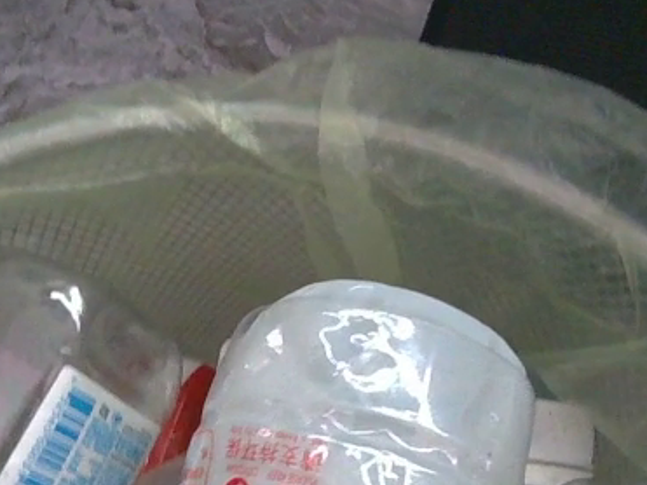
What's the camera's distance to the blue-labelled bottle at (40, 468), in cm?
13.0 centimetres

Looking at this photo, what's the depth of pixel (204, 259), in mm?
167 millimetres

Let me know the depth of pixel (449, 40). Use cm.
43.6 centimetres

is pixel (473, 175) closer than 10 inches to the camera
yes

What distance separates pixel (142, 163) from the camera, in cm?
14.2 centimetres

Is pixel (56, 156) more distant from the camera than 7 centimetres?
yes

